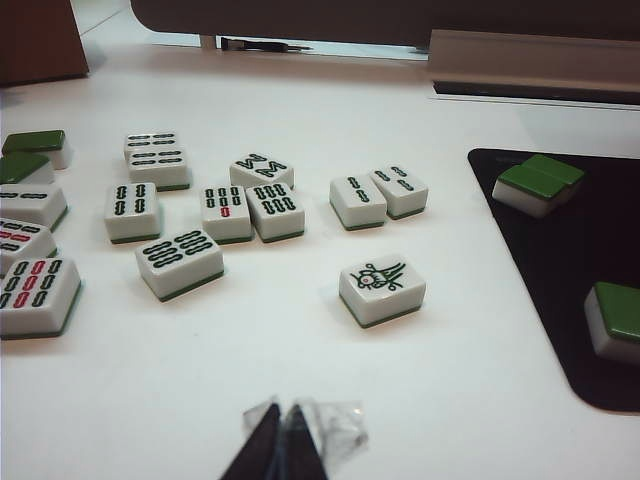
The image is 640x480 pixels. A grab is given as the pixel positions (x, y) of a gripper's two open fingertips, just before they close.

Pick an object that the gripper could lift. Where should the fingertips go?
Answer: [[480, 181], [589, 211]]

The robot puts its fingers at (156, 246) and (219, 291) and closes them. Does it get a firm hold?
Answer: Yes

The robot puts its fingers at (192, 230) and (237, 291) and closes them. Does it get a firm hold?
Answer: No

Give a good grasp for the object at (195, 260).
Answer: [[118, 299], [240, 251]]

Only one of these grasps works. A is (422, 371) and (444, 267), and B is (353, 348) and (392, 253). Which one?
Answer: B

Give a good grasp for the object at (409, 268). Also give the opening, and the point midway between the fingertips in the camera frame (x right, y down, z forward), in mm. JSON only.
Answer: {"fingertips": [[331, 262], [439, 336]], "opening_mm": 86, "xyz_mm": [32, 34, 280]}

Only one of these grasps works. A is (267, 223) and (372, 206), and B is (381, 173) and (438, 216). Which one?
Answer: B

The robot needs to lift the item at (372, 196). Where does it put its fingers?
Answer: [[332, 220], [435, 210]]

